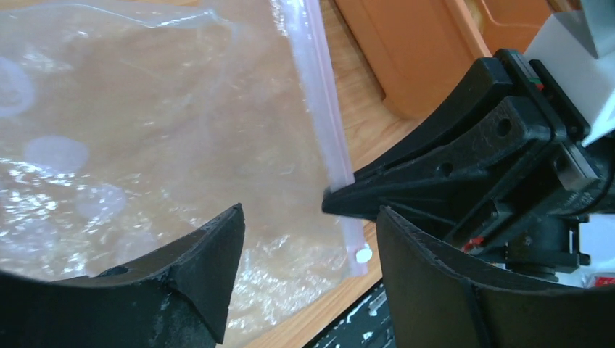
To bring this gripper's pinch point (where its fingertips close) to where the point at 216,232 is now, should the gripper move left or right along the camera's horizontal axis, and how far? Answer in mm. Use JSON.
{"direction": "left", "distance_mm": 32}

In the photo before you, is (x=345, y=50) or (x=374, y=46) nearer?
(x=374, y=46)

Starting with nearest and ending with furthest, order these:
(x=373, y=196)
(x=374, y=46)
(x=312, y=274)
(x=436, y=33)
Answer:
(x=373, y=196) < (x=436, y=33) < (x=312, y=274) < (x=374, y=46)

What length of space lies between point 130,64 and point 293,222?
0.230 m

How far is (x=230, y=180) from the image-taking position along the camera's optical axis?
1.084 ft

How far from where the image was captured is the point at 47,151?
0.858ft

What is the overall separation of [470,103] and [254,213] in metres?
0.245

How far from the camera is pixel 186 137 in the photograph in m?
0.316

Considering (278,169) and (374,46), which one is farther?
(374,46)

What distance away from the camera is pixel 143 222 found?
0.287m

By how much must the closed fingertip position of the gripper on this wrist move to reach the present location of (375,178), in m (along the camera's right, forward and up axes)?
(0.037, 0.031, 0.016)

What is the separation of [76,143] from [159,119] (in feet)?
0.236

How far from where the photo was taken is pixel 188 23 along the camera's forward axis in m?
0.335

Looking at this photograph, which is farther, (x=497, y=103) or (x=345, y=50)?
(x=345, y=50)

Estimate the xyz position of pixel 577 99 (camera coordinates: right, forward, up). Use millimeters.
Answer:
(109, 128, 32)

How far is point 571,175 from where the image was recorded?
0.400 ft

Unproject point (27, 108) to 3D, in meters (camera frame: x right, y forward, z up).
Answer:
(-0.240, 0.260, 0.058)

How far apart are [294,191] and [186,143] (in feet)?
0.418

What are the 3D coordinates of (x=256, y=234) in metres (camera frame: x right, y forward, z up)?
(-0.061, 0.335, -0.062)

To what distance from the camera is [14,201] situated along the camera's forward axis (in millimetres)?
247

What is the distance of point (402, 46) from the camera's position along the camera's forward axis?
36.2 centimetres

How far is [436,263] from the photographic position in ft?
0.277

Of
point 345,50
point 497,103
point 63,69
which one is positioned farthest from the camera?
point 345,50

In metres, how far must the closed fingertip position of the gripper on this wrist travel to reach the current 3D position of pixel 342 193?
0.046

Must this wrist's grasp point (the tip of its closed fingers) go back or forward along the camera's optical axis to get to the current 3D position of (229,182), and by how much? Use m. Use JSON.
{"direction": "forward", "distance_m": 0.180}

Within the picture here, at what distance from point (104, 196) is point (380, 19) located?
1.134 ft

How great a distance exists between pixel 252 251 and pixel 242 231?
194mm
